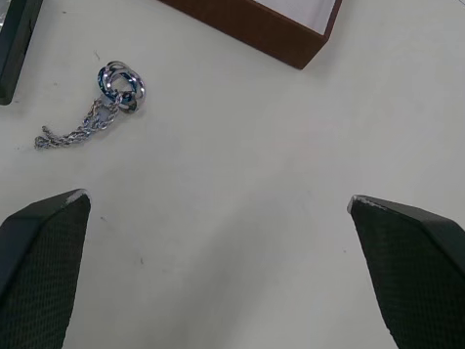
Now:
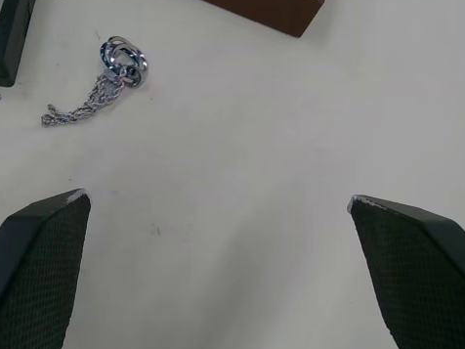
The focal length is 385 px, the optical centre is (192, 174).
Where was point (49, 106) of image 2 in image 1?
[43, 127]
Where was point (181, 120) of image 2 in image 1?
[173, 150]
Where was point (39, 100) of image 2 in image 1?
[34, 120]
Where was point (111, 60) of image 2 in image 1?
[108, 85]
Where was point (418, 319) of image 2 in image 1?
on the gripper
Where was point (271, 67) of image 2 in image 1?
[268, 99]
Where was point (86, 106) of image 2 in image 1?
[80, 130]
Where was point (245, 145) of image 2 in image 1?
[234, 179]
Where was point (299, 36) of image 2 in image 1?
[302, 68]
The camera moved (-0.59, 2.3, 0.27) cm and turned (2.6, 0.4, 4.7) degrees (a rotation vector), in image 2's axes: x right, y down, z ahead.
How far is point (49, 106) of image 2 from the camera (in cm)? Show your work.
Same point in image 1: (43, 127)
Lens distortion: small
With the camera's turn undone = (43, 127) rotated by (-2.6, -0.4, -4.7) degrees = (38, 157)
Disparity in y = 157 − 106 = 51 px
Pixels from centre = 157 − 174 = -17 px
Depth = (focal length × move down − pixels from centre × move ahead) / disparity = (385 × 2.3 − (-17) × 0.27) / 51 = (885.5 − (-4.59)) / 51 = 890.09 / 51 = 17.5 cm
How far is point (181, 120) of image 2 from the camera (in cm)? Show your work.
Same point in image 1: (173, 150)
Lens distortion: small
With the camera's turn undone = (173, 150) rotated by (-2.6, -0.4, -4.7) degrees = (169, 169)
Disparity in y = 169 − 120 = 49 px
Pixels from centre = 169 − 174 = -5 px
Depth = (focal length × move down − pixels from centre × move ahead) / disparity = (385 × 2.3 − (-5) × 0.27) / 49 = (885.5 − (-1.35)) / 49 = 886.85 / 49 = 18.1 cm
